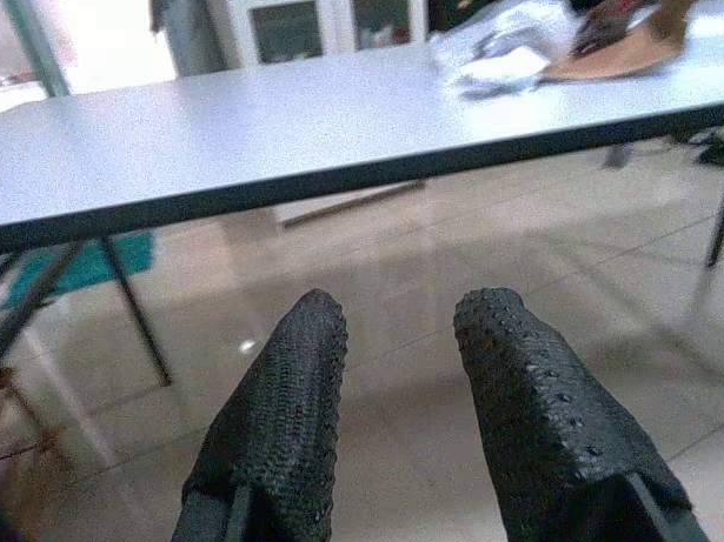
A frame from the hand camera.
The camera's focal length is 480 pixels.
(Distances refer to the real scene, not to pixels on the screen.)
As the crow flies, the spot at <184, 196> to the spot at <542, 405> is 13.6 inches.
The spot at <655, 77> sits 19.5 inches from the camera.
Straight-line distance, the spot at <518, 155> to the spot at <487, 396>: 13.9 inches.
